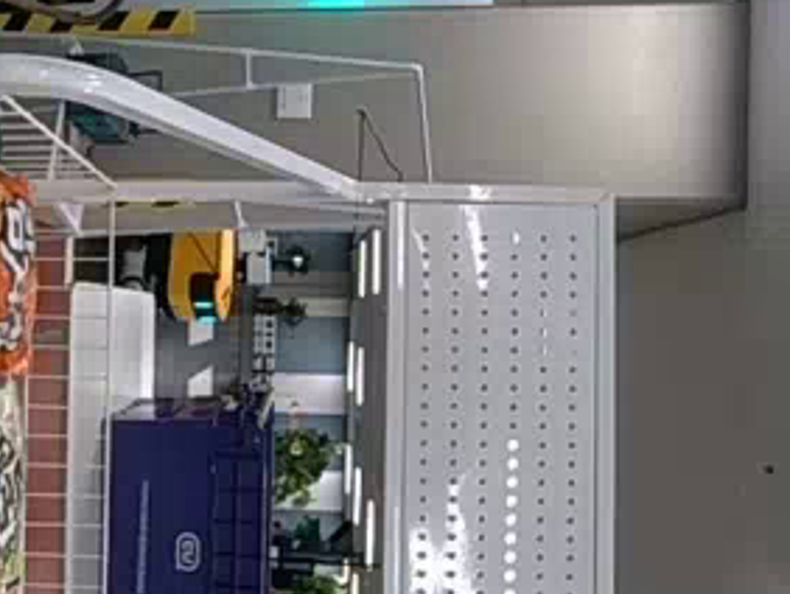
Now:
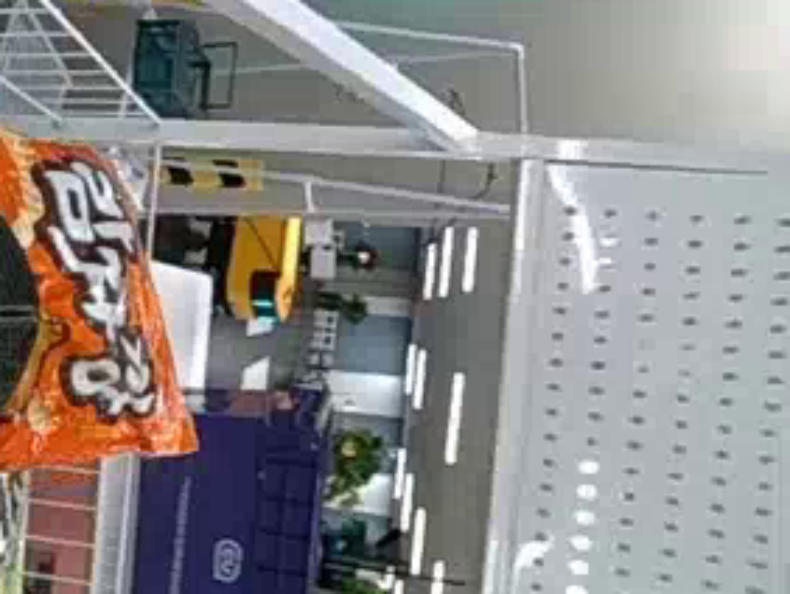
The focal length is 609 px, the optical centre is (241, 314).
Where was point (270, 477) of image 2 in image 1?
[221, 471]
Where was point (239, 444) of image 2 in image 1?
[190, 446]
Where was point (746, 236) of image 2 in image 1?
[546, 249]
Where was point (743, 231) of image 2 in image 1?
[544, 245]
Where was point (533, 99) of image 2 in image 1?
[433, 120]
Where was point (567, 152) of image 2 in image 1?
[422, 194]
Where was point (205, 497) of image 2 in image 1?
[164, 496]
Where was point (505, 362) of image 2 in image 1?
[388, 352]
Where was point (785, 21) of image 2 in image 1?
[637, 42]
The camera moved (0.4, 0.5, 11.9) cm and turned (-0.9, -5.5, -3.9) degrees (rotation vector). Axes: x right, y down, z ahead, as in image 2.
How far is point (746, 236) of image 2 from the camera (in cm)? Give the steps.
Same point in image 1: (546, 249)
Lens distortion: small
With the camera's turn undone = (546, 249) rotated by (0.9, 5.5, 3.9) degrees = (628, 260)
Parallax in x = 628 − 746 = -118 px
Pixels from centre = 628 − 241 = 387 px
Depth = (focal length × move right − pixels from centre × move ahead) ÷ parallax = (609 × 0.4 − 387 × 11.9) ÷ (-118) = (243.6 − 4605.3) ÷ (-118) = -4361.7 ÷ (-118) = 37.0 cm
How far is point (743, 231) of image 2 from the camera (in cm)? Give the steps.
Same point in image 1: (544, 245)
Lens distortion: too large to triangulate
Estimated depth ≈ 36.9 cm
